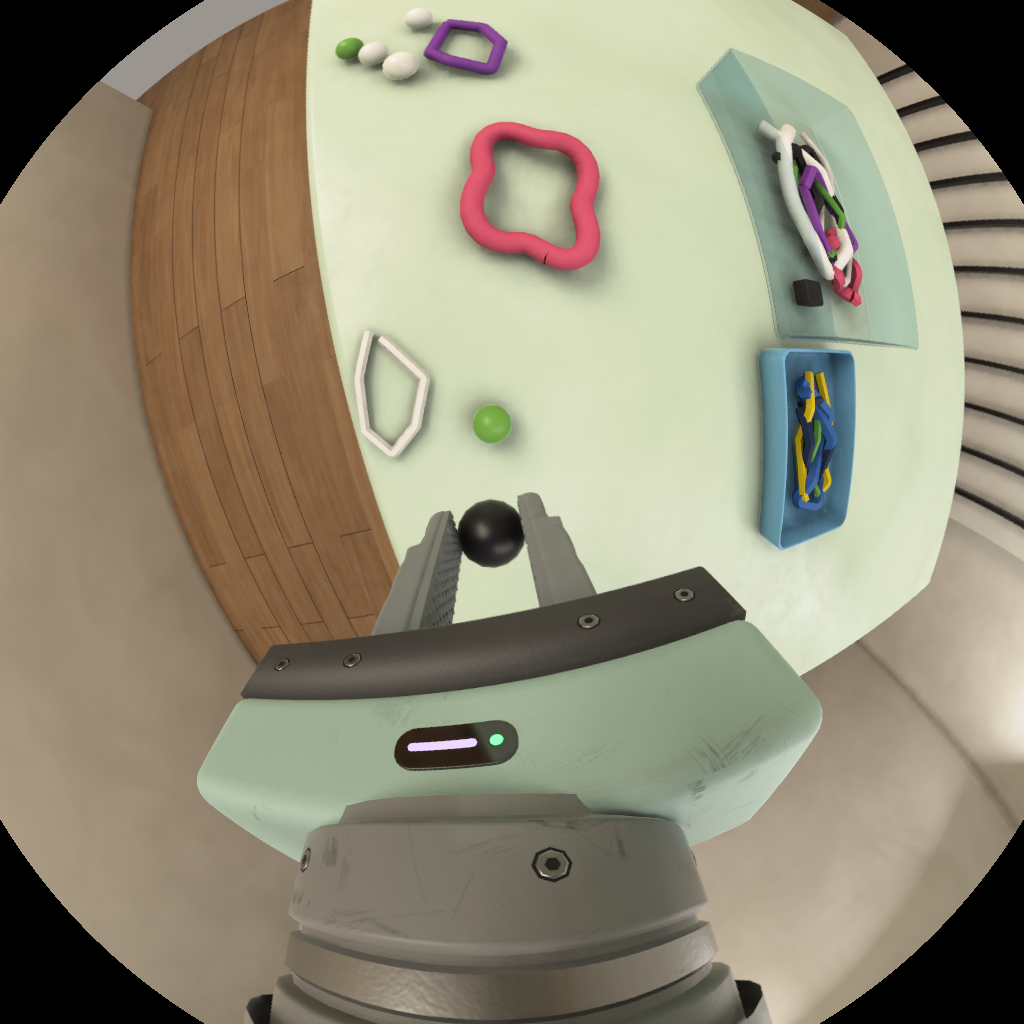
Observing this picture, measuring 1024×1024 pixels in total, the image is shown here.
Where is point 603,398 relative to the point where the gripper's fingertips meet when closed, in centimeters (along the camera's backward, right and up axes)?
(-14.3, 10.0, 11.6)

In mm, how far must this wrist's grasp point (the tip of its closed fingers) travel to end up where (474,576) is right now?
215

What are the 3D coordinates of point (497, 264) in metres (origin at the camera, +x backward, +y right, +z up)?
(-0.277, -0.013, 0.227)

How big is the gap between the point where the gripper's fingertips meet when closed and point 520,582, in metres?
0.223

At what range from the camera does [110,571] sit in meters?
0.659

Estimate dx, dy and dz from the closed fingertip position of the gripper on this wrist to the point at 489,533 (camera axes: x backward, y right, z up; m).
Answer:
(0.017, 0.001, -0.004)

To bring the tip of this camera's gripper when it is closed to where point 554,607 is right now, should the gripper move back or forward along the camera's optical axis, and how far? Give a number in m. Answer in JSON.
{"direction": "back", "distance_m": 0.112}

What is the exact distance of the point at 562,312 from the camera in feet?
0.974

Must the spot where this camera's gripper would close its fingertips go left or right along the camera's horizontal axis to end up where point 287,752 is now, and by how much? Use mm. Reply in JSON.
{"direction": "left", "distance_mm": 27}

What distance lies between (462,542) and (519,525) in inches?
1.16

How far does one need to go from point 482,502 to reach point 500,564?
0.106ft

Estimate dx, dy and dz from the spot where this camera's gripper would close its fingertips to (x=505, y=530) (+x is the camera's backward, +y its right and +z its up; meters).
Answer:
(0.015, 0.009, -0.003)

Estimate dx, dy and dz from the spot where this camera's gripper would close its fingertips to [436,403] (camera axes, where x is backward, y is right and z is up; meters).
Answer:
(-0.135, -0.059, 0.107)

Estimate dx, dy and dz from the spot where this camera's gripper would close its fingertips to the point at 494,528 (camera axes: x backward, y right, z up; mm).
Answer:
(16, 4, -2)

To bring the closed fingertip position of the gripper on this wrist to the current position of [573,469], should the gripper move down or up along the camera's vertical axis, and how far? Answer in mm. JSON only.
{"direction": "up", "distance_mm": 48}

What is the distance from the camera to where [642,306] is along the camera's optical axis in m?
0.296

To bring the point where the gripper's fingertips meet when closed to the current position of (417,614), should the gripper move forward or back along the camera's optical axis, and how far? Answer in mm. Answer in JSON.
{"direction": "back", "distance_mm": 85}

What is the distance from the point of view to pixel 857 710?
94.2 cm

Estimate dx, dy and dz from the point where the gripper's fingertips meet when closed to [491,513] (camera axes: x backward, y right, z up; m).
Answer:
(0.013, 0.002, 0.005)

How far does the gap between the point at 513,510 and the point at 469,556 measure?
32 mm
